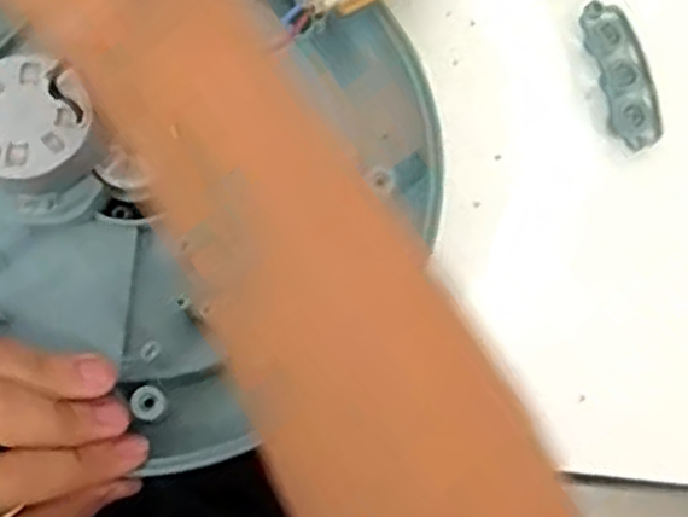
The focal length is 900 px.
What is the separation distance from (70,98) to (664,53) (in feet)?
0.85

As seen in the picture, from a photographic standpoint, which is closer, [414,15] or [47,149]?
[47,149]

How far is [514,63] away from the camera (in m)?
0.41

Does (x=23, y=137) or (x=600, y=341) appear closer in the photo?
(x=23, y=137)

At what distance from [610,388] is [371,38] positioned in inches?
7.09

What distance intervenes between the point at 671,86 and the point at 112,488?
0.29m

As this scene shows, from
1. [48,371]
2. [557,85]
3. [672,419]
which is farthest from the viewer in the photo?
[557,85]

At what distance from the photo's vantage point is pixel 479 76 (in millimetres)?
403

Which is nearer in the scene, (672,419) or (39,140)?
(39,140)

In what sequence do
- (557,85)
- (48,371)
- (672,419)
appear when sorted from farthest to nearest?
(557,85)
(672,419)
(48,371)

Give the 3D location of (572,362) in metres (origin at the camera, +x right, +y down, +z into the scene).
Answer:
(0.093, 0.042, 0.372)

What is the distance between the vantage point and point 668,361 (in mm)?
372

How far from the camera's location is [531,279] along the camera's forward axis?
14.96 inches

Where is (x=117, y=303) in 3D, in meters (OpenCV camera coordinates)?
(-0.086, 0.017, 0.342)

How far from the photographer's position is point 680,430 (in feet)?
1.19

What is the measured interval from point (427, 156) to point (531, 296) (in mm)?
73

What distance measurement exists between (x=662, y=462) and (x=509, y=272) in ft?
0.31

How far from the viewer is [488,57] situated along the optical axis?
0.41 m

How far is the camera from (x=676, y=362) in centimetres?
37.2

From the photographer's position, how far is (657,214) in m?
0.39

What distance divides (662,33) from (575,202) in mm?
93

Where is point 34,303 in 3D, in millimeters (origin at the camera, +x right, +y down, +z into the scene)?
(-118, 17, 339)

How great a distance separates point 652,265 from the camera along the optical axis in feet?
1.25
